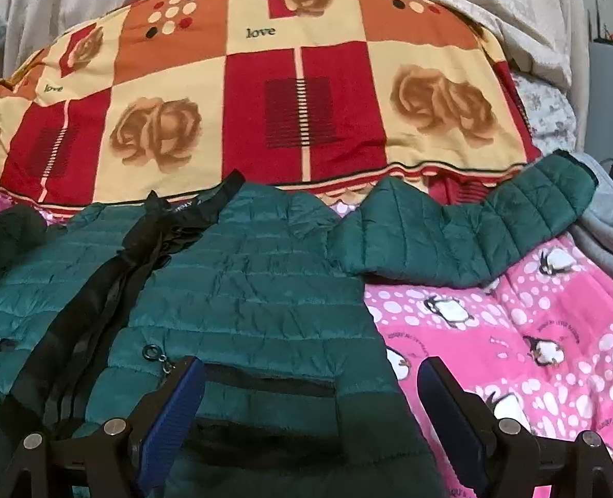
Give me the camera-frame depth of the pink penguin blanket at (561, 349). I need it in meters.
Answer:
0.22 meters
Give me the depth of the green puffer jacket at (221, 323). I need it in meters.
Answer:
0.22 meters
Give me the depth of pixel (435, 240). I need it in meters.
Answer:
0.36 meters
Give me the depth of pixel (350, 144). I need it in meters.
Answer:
0.50 meters
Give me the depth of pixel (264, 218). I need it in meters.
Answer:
0.44 meters
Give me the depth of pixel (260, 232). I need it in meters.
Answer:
0.41 meters
